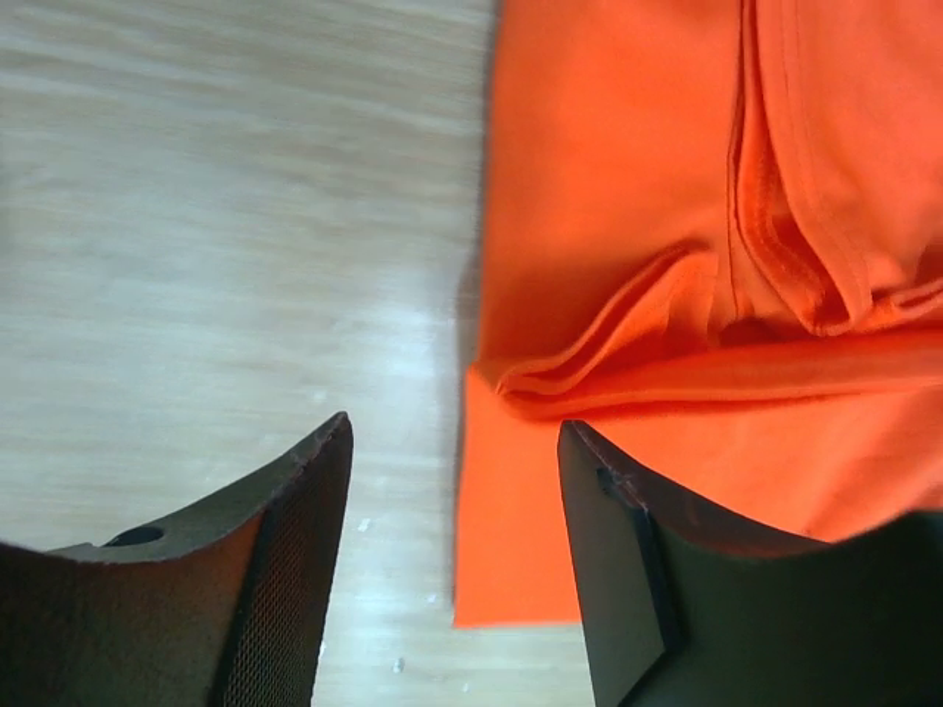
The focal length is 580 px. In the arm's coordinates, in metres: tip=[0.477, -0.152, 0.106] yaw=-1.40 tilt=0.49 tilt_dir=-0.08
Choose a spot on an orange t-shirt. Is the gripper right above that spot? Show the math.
Orange t-shirt: at (712, 286)
Going straight down, the gripper lands at: (432, 315)
Gap right in the picture ≈ 0.108 m
Gap up in the picture ≈ 0.013 m
Picture right, in the arm's axes = (cos(yaw), sin(yaw)) = (cos(-1.40), sin(-1.40)) = (0.170, -0.985)
Picture up, in the arm's axes = (-sin(yaw), cos(yaw)) = (0.985, 0.170)
Move = gap right × picture right + gap up × picture up = 0.108 × (0.170, -0.985) + 0.013 × (0.985, 0.170) = (0.031, -0.104) m
Goal = tip + move = (0.477, -0.152) + (0.031, -0.104) = (0.508, -0.256) m
Length of the move = √(0.031² + (-0.104)²) = 0.109 m
Lined up (within 0.02 m)? 0.109 ≥ 0.02, so no
